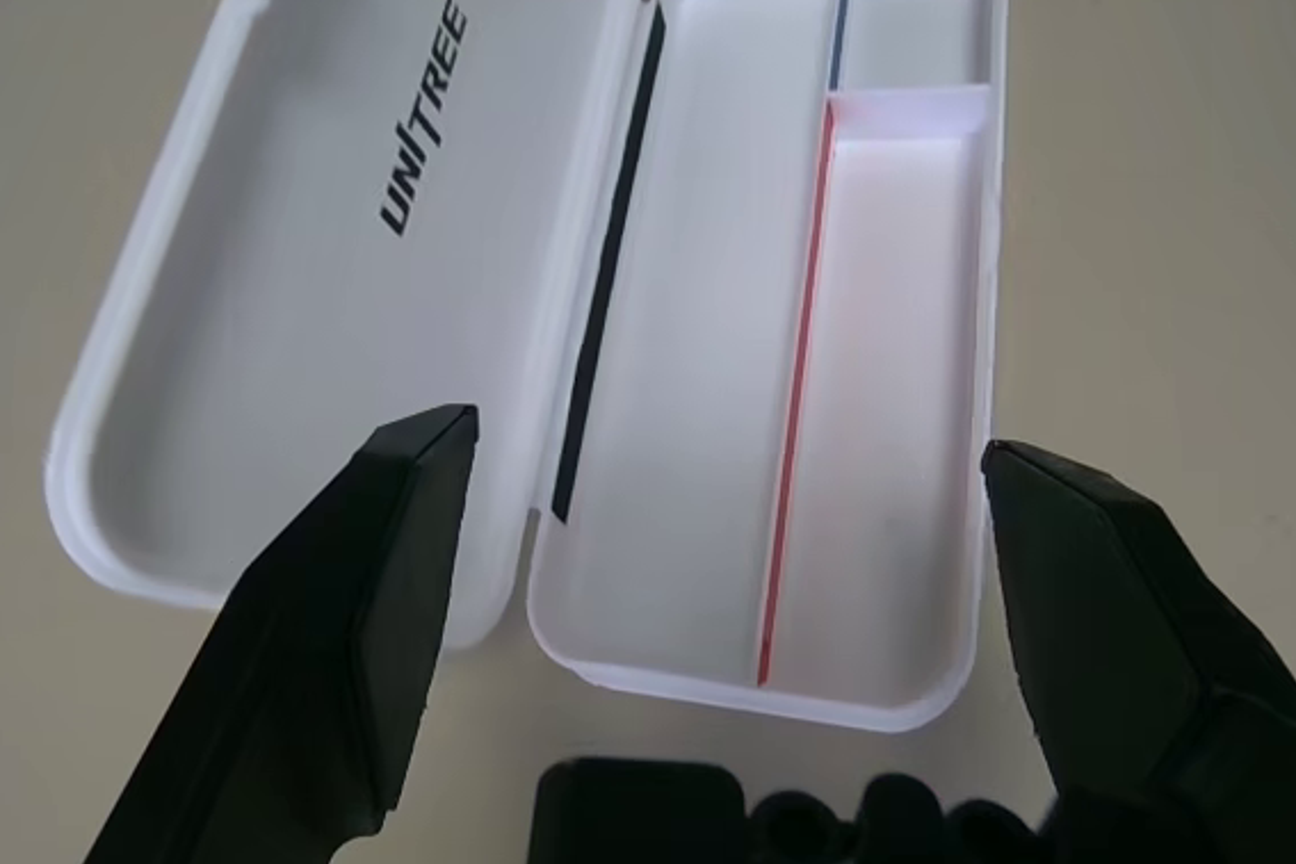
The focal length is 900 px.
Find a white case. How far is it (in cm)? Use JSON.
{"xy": [272, 324], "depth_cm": 14.7}
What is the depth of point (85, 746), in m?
0.212
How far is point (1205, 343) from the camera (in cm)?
17.7
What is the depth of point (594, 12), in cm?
22.5
